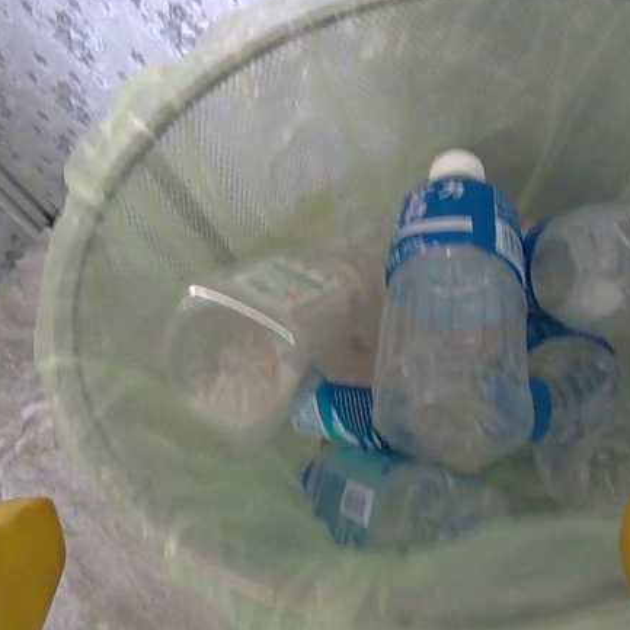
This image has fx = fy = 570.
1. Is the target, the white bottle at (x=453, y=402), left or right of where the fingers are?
right
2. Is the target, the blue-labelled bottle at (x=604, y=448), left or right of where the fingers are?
right
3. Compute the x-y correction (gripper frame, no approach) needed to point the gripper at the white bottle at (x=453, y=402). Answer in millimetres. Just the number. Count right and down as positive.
46, 59
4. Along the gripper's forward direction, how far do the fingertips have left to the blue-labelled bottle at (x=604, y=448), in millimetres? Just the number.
132
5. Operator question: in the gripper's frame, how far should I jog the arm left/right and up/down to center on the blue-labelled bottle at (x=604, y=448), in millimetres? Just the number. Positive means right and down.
120, 93
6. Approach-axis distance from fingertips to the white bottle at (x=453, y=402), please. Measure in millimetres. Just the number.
119
